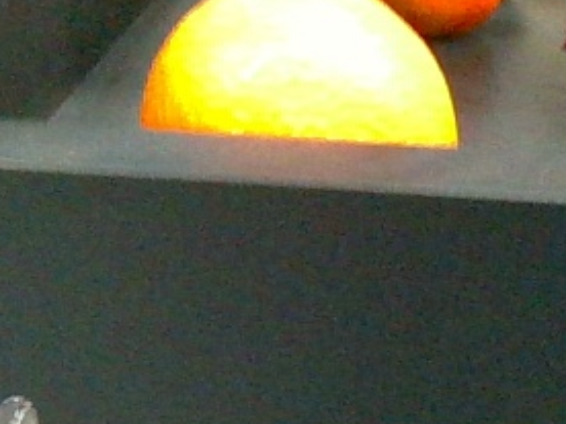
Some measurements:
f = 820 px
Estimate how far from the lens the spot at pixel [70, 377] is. 7.4 inches
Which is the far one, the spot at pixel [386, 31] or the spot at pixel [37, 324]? the spot at pixel [386, 31]
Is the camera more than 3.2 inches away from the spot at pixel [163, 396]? yes
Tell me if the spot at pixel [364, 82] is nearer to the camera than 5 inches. no
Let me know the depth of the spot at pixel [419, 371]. 7.1 inches
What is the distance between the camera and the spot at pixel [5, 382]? 7.5 inches
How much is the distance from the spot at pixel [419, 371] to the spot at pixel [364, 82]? 3.1 inches
